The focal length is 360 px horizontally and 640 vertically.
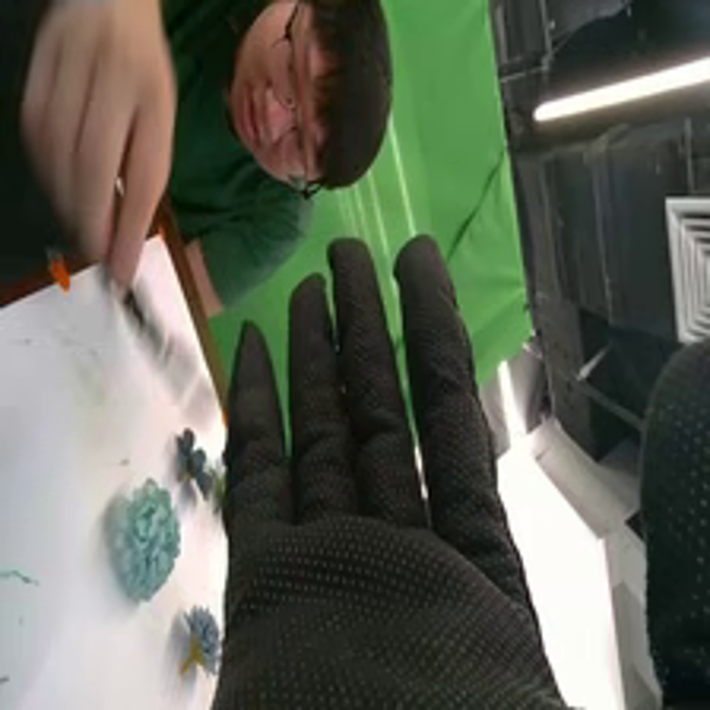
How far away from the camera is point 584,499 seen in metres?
2.745

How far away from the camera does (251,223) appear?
646mm

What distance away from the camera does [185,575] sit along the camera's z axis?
302 millimetres

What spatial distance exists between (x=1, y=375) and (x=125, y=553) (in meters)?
0.087

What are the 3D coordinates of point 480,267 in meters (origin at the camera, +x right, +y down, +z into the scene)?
(0.477, -0.187, 1.403)

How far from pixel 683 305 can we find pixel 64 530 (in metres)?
2.331

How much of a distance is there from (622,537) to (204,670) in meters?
3.010

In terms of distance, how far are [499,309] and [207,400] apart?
126.4 centimetres

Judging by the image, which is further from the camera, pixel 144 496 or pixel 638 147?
pixel 638 147

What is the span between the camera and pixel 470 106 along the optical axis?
128.5 cm

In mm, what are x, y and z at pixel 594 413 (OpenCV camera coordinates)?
(1800, 262, 2715)

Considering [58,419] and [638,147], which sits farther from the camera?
[638,147]

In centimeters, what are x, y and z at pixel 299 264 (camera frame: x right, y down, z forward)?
(-22.0, -18.5, 133.8)

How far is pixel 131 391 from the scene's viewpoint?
0.950 ft

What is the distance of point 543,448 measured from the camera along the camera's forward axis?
3.163m

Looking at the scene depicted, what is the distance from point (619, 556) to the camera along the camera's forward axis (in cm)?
251.7

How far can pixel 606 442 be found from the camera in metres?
2.770

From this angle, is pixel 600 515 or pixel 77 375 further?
pixel 600 515

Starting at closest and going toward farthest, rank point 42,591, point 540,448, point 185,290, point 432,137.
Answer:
point 42,591, point 185,290, point 432,137, point 540,448

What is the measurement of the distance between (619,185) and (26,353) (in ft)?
7.534

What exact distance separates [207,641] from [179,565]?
4.7 centimetres

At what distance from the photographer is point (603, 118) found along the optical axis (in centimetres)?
187.8

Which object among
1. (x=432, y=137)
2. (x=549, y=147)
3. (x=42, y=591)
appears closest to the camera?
(x=42, y=591)
